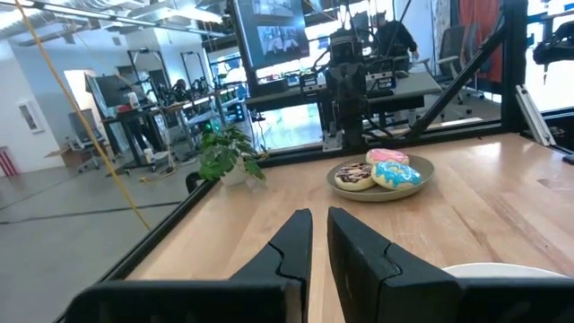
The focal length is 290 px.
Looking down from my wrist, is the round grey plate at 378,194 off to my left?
No.
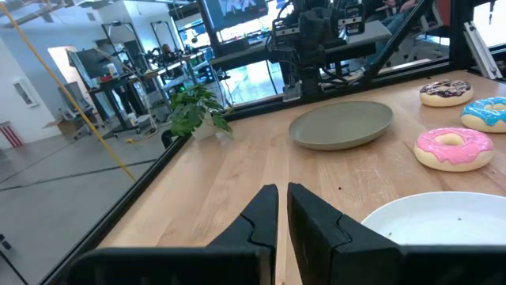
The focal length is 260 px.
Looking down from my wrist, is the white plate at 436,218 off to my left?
No.
